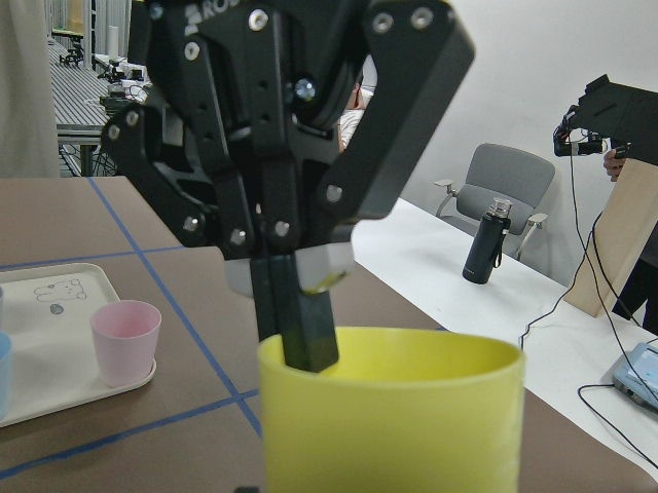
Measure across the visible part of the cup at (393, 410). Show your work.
Actual size ≈ 7.3 cm
Edges: (261, 410), (521, 410)
Size in pixels = 521 − 261 = 260 px
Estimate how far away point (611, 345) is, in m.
1.105
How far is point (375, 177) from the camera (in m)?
0.135
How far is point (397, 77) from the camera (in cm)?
13.0
